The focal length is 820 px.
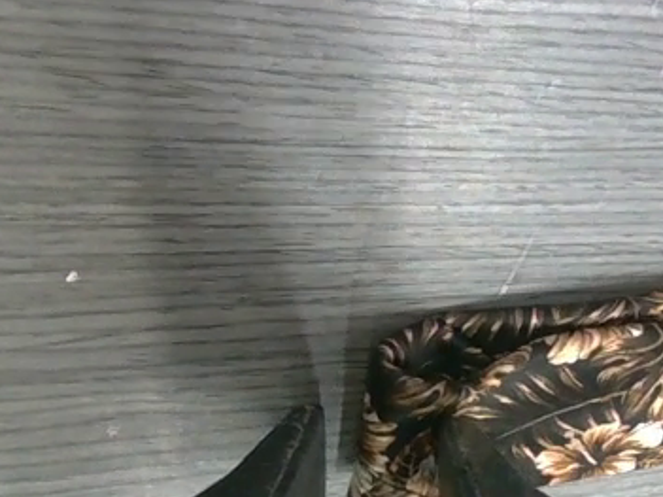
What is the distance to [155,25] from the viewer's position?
110mm

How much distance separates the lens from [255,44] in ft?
0.376

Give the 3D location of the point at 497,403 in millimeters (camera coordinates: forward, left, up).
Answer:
(142, -30, -28)

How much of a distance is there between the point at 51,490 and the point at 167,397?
2.7cm

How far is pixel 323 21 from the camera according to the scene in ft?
0.379

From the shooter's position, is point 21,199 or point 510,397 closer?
point 21,199

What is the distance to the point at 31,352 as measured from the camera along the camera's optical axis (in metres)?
0.127

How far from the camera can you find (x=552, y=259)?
0.146 metres

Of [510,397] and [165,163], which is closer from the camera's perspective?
[165,163]

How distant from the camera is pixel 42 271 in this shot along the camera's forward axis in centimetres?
12.2

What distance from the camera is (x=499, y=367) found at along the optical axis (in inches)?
5.59

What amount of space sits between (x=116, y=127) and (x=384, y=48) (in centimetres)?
3.9

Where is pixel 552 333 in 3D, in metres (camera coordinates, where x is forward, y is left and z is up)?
(0.146, -0.041, -0.016)

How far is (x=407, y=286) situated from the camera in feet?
0.459

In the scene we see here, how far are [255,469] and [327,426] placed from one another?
42 mm

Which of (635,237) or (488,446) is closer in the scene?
(488,446)

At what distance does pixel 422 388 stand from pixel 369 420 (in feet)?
0.037

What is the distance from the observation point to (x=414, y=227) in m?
0.135

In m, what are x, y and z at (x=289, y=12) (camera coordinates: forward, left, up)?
(0.114, 0.005, 0.031)

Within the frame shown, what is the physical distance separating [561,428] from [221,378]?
63 millimetres

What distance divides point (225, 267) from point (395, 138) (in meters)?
0.033
